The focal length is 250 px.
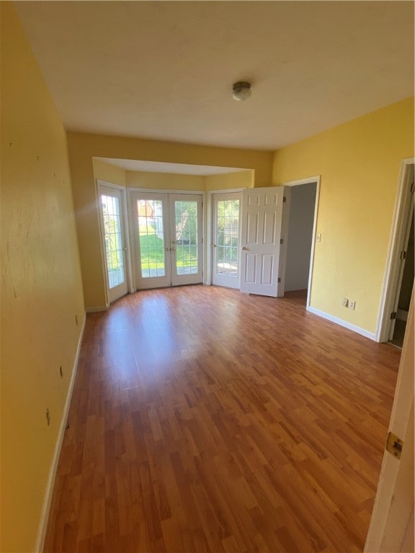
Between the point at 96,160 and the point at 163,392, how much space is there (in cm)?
342

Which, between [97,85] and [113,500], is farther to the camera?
[97,85]

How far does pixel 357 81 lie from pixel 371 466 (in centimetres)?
290

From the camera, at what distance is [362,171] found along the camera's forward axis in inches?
118

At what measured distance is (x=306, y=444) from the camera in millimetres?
1680

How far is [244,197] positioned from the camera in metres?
4.61

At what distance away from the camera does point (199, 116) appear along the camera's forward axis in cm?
283

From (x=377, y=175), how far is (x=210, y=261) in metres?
3.43

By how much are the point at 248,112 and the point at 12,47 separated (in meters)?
2.13

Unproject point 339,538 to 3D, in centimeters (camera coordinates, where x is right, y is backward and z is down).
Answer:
(63, -119, 124)

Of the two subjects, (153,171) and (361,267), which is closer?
(361,267)

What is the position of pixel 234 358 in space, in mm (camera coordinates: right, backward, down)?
(293, -2727, 887)

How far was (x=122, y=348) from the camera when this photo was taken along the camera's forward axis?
291 cm

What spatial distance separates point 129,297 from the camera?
481cm

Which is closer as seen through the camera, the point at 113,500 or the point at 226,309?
the point at 113,500

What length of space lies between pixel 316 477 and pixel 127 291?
426 centimetres

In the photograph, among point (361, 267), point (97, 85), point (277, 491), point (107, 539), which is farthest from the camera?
point (361, 267)

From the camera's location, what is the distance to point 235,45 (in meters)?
1.68

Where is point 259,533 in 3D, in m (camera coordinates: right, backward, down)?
(0.25, -1.21, 1.24)

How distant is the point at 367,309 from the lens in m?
3.12

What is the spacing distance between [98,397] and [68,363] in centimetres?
41

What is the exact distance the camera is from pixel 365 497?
136 centimetres

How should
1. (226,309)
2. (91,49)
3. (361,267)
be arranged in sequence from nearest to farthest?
(91,49), (361,267), (226,309)
